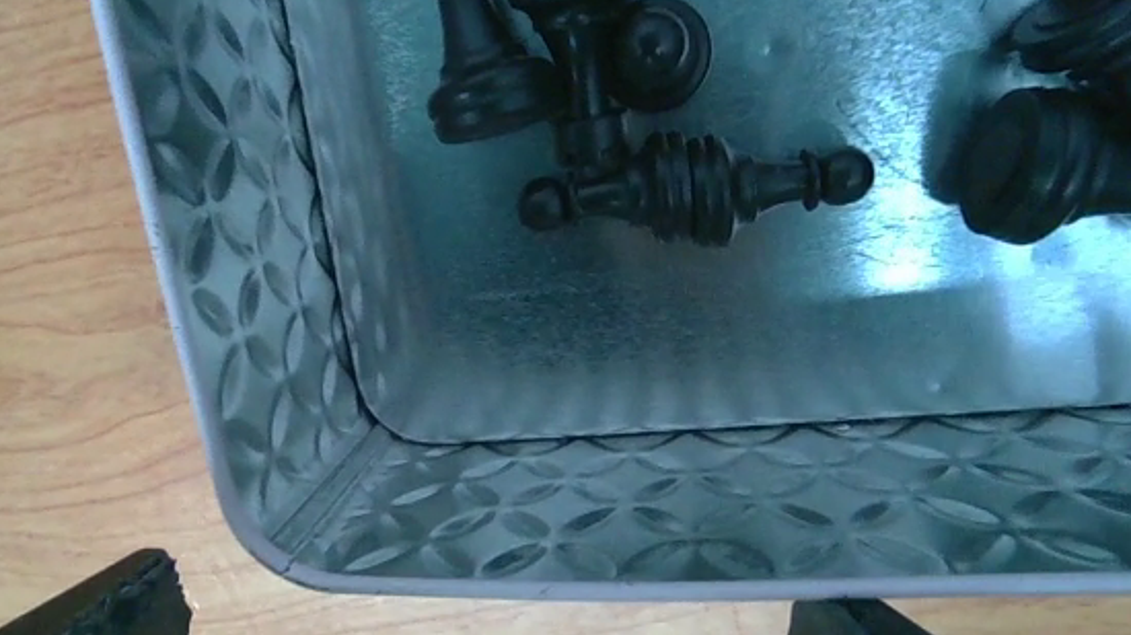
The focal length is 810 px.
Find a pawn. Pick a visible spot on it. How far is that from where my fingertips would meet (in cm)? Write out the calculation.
Where the fingertips would meet: at (497, 597), depth ≈ 9.6 cm
Pawn: at (1045, 161), depth ≈ 10.4 cm
Forward = object depth - fingertip depth = 10.4 - 9.6 = 0.8 cm
Right of the fingertips ≈ 7.2 cm
Down from the fingertips ≈ -5.4 cm
Distance = √(forward² + right² + down²) = √(0.8² + 7.2² + (-5.4)²) = 9.0 cm
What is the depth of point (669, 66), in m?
0.113
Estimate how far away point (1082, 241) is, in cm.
11.4
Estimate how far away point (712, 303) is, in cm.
12.8
